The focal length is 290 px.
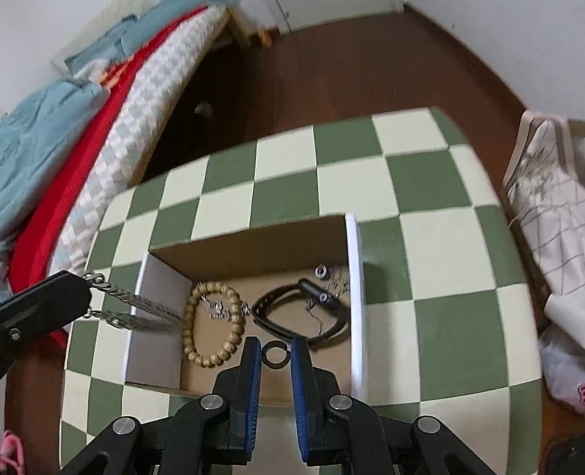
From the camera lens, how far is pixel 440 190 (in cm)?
25.4

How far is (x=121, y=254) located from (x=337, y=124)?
349 millimetres

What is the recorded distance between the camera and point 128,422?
0.187ft

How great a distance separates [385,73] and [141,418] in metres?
1.451

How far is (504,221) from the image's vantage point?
217 millimetres

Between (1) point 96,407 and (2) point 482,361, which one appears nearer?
(2) point 482,361

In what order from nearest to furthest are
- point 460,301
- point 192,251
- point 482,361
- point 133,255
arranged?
1. point 482,361
2. point 460,301
3. point 192,251
4. point 133,255

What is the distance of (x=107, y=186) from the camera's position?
0.514 metres

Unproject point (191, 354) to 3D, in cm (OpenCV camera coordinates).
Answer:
(-9.5, 11.0, 24.4)

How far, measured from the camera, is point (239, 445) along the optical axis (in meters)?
0.060

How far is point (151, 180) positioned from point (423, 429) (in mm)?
479

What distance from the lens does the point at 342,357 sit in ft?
0.686

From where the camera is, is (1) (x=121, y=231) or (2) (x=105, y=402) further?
(1) (x=121, y=231)

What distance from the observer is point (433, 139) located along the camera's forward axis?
289 mm

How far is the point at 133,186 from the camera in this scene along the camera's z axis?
58.6 centimetres

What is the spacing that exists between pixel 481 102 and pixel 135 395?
4.494 ft

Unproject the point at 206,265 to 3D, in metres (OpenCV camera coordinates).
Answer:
(-0.079, 0.025, 0.256)

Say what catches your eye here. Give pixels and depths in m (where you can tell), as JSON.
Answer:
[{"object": "black band", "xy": [296, 313]}, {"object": "small black ring", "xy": [276, 356]}, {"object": "green-and-cream checkered bench", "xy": [441, 291], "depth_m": 0.209}, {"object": "wooden bead bracelet", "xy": [211, 324]}, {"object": "cardboard box", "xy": [250, 235], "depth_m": 0.215}]
